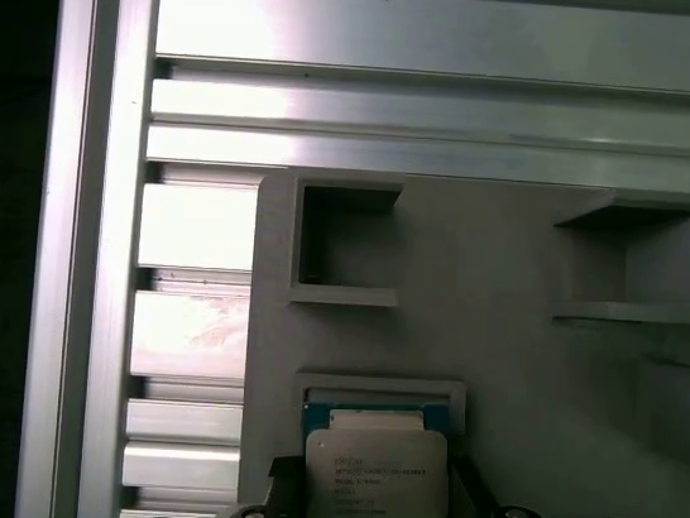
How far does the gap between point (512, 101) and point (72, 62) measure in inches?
6.58

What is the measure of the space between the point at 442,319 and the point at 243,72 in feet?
0.393

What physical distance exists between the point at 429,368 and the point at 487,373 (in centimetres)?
2.1

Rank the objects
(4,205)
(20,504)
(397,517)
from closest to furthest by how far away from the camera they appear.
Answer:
(397,517), (20,504), (4,205)

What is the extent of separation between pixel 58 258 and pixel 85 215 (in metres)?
0.018

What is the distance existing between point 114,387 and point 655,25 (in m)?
0.248

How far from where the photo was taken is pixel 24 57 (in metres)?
1.026

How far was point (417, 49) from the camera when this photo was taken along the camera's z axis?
0.193 metres

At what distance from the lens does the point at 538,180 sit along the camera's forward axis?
19.1 cm

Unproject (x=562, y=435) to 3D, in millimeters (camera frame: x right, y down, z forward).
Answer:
(78, 63, 178)

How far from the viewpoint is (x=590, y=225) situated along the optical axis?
0.576 feet

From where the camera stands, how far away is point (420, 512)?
5.67 inches

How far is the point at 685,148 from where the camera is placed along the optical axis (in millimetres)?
194

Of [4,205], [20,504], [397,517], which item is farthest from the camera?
[4,205]

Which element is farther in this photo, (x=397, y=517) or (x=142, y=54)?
(x=142, y=54)

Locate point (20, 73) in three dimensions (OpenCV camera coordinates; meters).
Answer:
(-0.664, -0.379, 1.024)

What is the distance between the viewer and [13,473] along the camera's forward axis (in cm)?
96.9

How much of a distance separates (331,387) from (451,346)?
1.81 inches

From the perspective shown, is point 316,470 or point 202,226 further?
point 202,226

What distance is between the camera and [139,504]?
180mm

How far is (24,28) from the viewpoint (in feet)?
3.375

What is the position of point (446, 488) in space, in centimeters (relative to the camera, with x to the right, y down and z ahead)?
(3.0, 6.7, 14.5)
